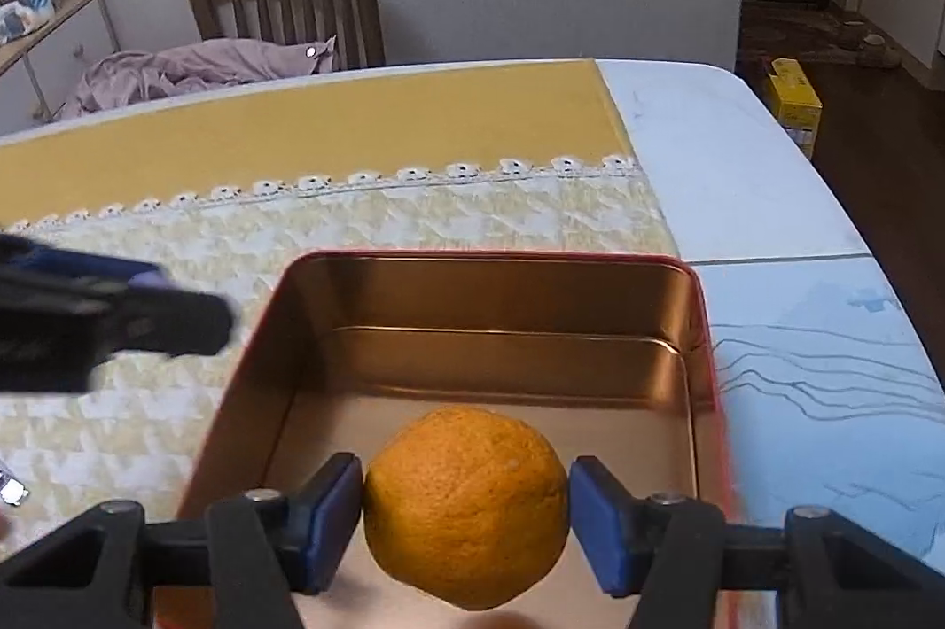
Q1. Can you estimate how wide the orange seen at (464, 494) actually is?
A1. The orange seen at (464, 494): about 45 millimetres.

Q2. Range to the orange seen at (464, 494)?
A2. The camera is 128 millimetres from the orange seen at (464, 494).

